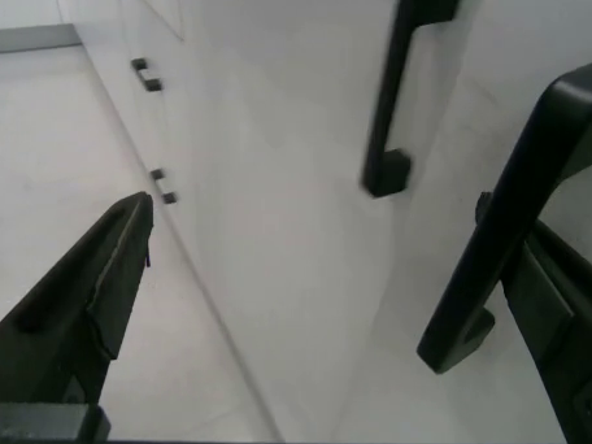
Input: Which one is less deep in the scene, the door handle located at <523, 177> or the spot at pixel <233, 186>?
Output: Pretty sure it's the door handle located at <523, 177>.
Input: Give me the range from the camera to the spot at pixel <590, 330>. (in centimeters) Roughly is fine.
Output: Roughly 8cm from the viewpoint.
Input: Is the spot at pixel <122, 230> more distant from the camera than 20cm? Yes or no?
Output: No.
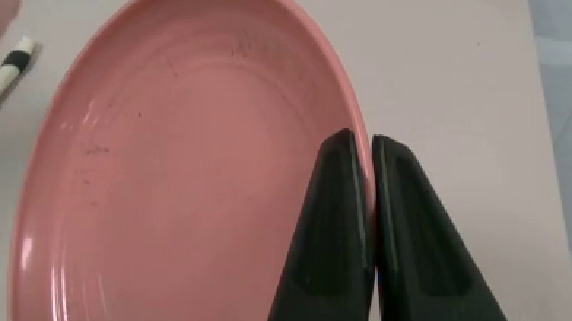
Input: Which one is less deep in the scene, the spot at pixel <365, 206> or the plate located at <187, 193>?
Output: Pretty sure it's the spot at pixel <365, 206>.
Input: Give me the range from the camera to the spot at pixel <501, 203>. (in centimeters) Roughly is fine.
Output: Roughly 39cm from the viewpoint.
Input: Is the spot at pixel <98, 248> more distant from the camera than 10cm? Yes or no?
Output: Yes.
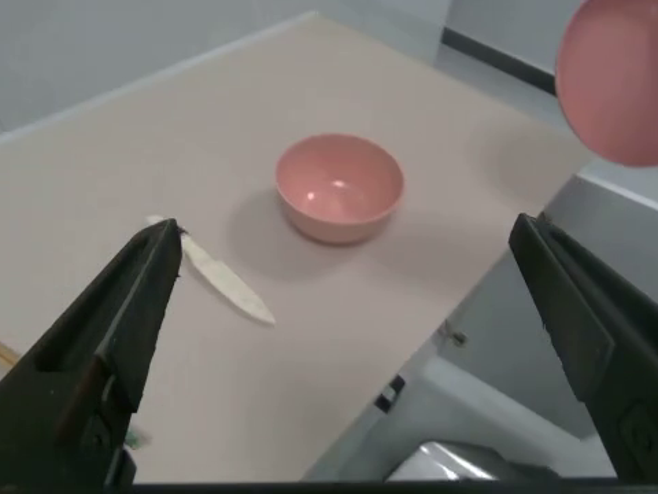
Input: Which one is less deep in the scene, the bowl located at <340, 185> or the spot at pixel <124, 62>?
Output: Pretty sure it's the bowl located at <340, 185>.
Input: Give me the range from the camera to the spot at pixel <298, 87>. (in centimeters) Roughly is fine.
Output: Roughly 76cm from the viewpoint.
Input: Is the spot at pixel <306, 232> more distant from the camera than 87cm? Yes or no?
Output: No.
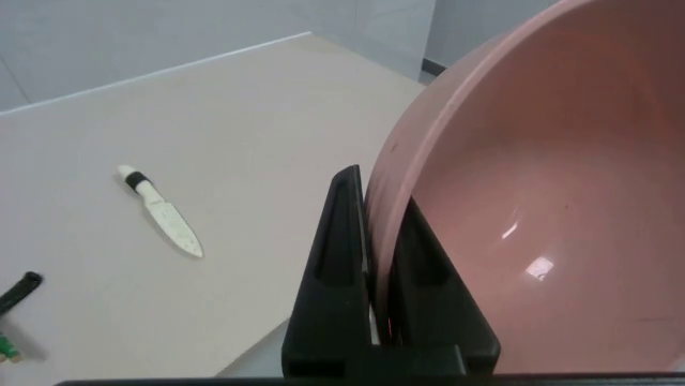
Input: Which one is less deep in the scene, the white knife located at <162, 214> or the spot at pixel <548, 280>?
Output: Pretty sure it's the spot at pixel <548, 280>.
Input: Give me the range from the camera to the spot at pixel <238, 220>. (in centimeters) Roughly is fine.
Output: Roughly 44cm from the viewpoint.
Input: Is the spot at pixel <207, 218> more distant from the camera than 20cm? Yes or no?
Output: Yes.
